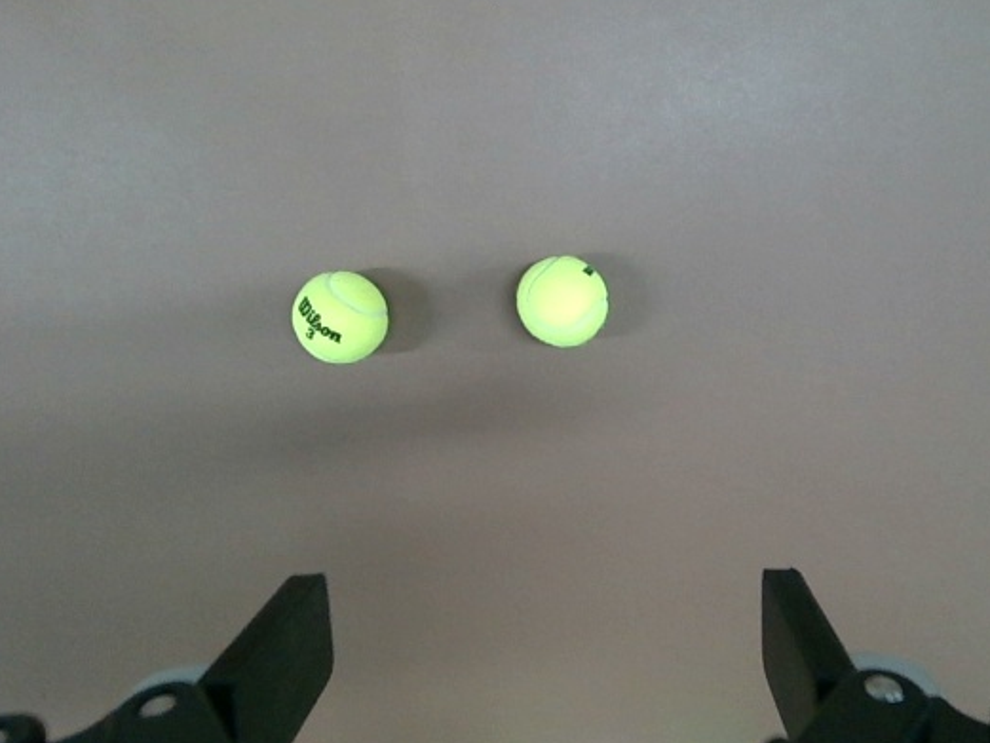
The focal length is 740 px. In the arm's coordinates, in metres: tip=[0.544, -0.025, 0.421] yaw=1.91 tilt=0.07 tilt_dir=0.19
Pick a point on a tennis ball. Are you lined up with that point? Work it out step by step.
Tennis ball: at (339, 314)
Going straight down, the gripper lands at: (580, 306)
Offset right in the image ≈ -0.171 m
Offset up in the image ≈ -0.003 m
Image right, in the arm's axes = (cos(yaw), sin(yaw)) = (cos(1.91), sin(1.91)) = (-0.333, 0.943)
Image up, in the arm's axes = (-sin(yaw), cos(yaw)) = (-0.943, -0.333)
Move = offset right × image right + offset up × image up = -0.171 × (-0.333, 0.943) + (-0.003) × (-0.943, -0.333) = (0.060, -0.160) m
Target = tip + move = (0.544, -0.025) + (0.060, -0.160) = (0.604, -0.185) m
Distance to move = √(0.060² + (-0.160)²) = 0.171 m
Lined up (within 0.02 m)? 0.171 ≥ 0.02, so no
